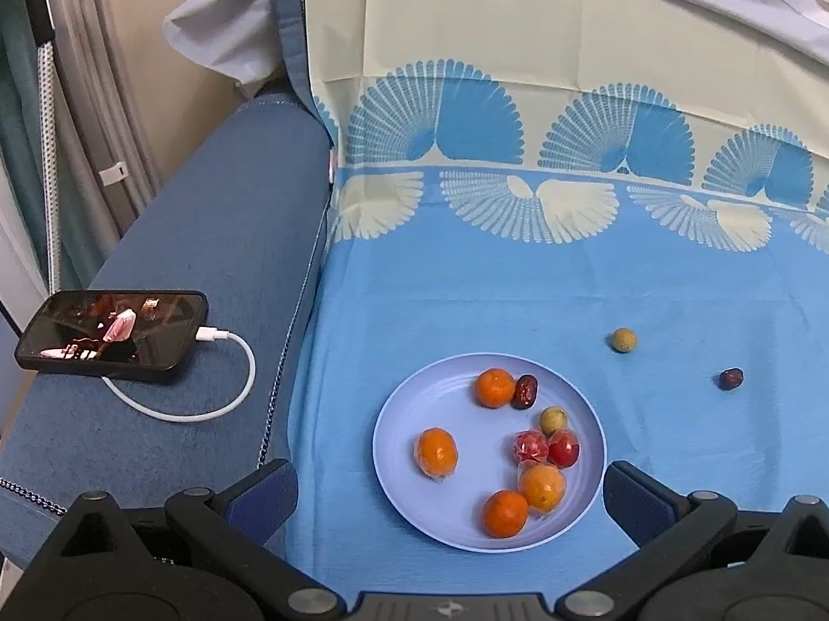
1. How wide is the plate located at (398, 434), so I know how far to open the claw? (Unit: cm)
Approximately 20.1 cm.
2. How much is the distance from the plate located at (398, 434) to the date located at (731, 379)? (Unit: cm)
Just about 35.6 cm.
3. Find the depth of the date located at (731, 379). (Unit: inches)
Roughly 17.7 in from the viewpoint.
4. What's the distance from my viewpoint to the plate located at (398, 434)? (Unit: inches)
Somewhere near 16.2 in.
